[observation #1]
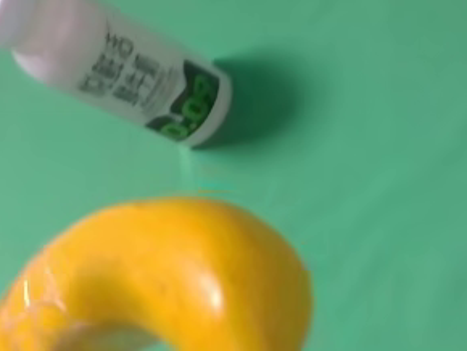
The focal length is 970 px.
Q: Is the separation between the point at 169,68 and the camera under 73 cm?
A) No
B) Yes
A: B
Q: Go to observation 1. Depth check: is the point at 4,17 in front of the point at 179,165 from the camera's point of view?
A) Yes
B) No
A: A
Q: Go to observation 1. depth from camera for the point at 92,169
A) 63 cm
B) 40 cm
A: A
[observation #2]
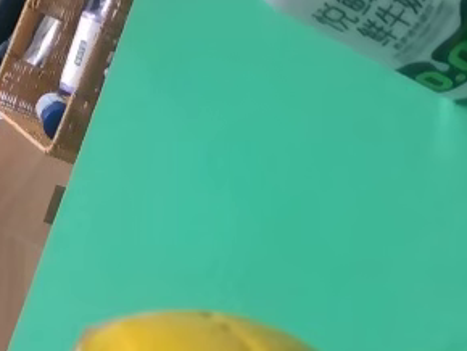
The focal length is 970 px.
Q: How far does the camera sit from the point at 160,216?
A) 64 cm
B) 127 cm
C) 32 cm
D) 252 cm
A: A
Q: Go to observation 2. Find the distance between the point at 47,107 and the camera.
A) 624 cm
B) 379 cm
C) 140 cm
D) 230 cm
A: C
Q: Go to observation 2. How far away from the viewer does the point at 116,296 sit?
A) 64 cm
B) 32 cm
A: A
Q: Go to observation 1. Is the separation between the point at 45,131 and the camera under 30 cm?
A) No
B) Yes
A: A
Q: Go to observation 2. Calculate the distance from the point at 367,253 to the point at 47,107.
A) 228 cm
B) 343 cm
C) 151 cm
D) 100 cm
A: D
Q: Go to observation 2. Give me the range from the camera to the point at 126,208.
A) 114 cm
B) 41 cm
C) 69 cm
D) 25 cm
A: C
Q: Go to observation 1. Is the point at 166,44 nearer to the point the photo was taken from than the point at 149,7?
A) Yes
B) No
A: A
